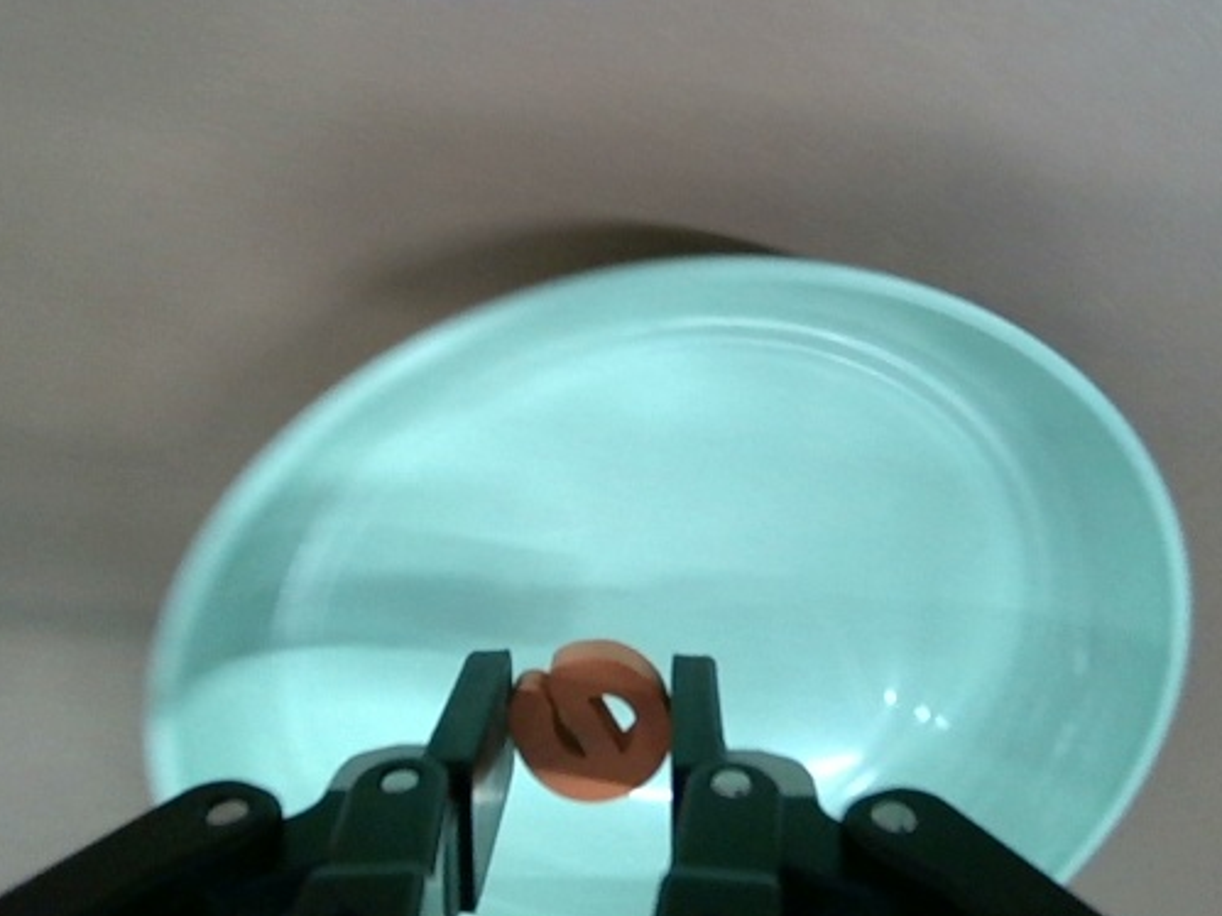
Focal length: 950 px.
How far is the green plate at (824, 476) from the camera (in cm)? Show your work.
True size ≈ 17.5 cm
Opposite edges: (219, 508), (1186, 589)
Size in the image = √((1186 - 219)² + (589 - 508)²) = 970 px
Depth = focal length · true size / size in the image = 950 · 17.5 / 970 = 17.1 cm
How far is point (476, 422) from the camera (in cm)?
16.7
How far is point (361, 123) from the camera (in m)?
0.152
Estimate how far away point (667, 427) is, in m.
0.175
